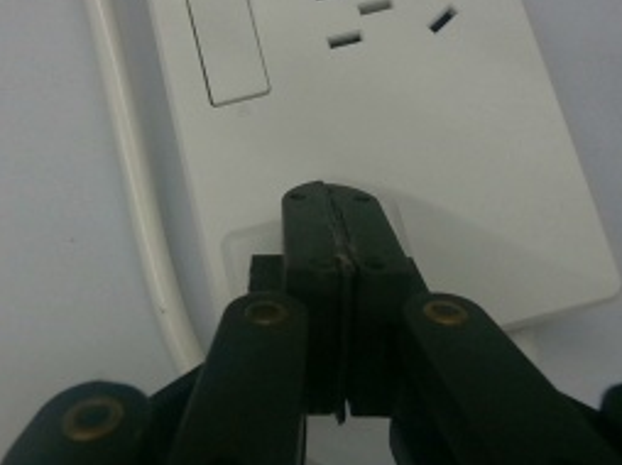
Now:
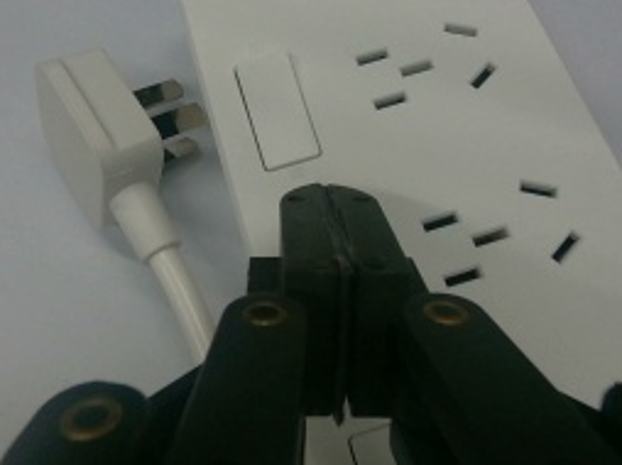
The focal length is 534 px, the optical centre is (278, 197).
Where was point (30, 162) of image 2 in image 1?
out of view
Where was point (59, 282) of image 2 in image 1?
out of view
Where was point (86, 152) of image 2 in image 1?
out of view
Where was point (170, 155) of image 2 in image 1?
out of view
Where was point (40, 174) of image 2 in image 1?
out of view
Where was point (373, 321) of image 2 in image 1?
on the gripper
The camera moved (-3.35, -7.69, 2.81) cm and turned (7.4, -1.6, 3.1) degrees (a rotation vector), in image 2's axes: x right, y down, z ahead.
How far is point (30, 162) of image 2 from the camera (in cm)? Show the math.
In image 1: out of view, so can't triangulate
Depth by eye ~ 15.5 cm
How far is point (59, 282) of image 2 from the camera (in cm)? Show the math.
In image 1: out of view, so can't triangulate
Depth by eye ~ 14.3 cm
